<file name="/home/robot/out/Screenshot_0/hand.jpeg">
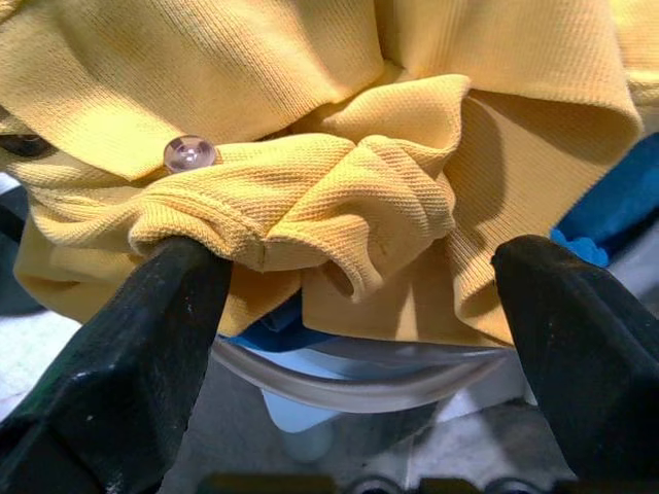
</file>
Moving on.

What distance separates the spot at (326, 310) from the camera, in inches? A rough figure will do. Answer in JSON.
{"answer_in": 5}
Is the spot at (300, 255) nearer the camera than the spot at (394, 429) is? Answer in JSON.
{"answer": true}
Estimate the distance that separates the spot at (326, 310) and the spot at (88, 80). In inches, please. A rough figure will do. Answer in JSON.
{"answer_in": 4}
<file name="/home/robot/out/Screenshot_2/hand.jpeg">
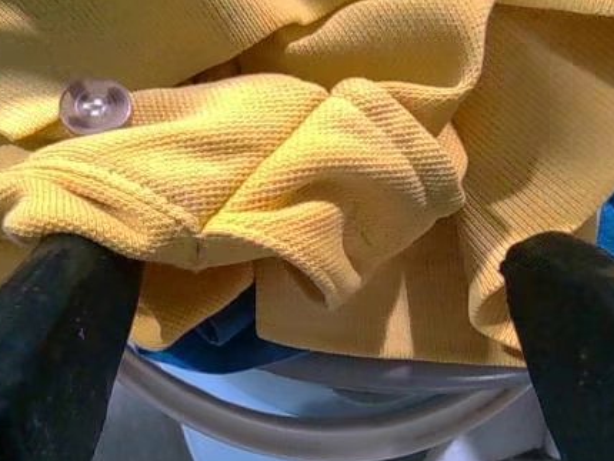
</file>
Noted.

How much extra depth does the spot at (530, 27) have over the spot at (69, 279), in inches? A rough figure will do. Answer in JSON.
{"answer_in": 1}
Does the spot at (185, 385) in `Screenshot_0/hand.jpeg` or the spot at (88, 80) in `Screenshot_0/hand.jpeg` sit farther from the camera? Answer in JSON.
{"answer": "spot at (88, 80) in `Screenshot_0/hand.jpeg`"}
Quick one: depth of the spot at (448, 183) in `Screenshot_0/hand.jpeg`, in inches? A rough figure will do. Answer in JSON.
{"answer_in": 5}
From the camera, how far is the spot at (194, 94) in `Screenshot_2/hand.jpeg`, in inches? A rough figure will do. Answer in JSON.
{"answer_in": 4}
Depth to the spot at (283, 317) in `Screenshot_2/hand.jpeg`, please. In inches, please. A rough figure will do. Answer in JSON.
{"answer_in": 5}
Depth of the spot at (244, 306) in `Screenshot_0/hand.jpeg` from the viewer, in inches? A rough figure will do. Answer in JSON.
{"answer_in": 4}
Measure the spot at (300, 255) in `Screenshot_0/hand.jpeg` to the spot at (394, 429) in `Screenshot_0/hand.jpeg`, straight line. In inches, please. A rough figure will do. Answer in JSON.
{"answer_in": 27}
